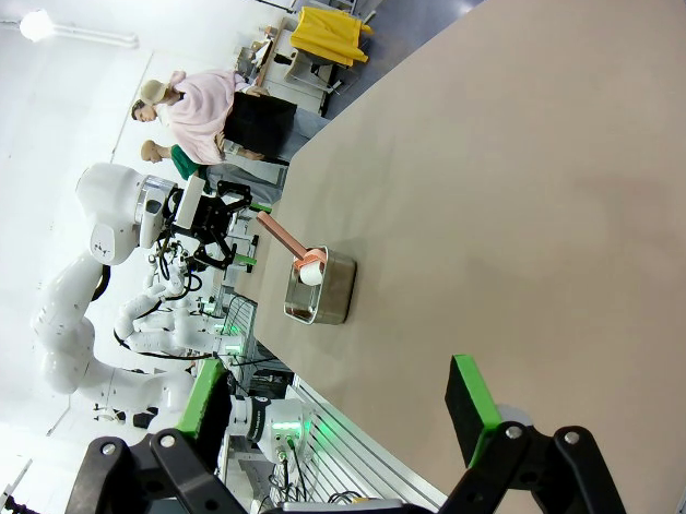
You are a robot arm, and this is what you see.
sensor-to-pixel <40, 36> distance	3.230 m
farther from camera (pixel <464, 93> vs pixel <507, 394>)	pixel <464, 93>
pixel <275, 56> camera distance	3.720 m
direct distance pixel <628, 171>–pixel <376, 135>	0.487 m
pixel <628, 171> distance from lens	0.237 m
